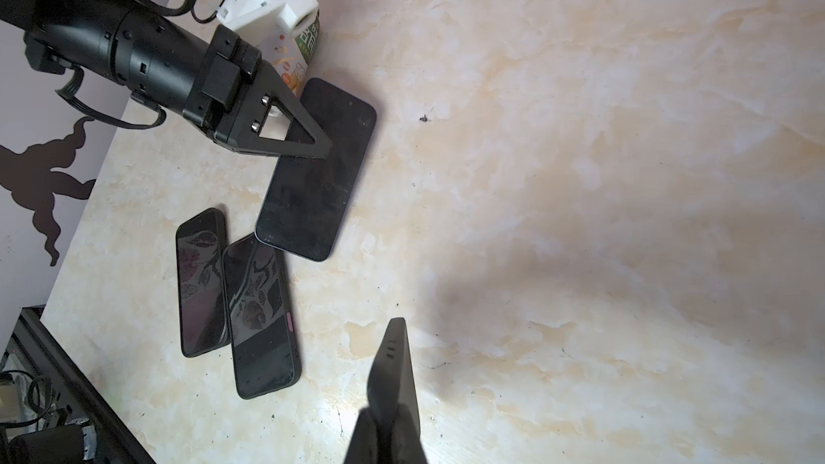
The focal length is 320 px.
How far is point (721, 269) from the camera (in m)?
0.191
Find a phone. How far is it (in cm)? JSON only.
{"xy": [198, 236], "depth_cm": 37.7}
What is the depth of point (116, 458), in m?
0.360
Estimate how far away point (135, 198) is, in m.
0.467
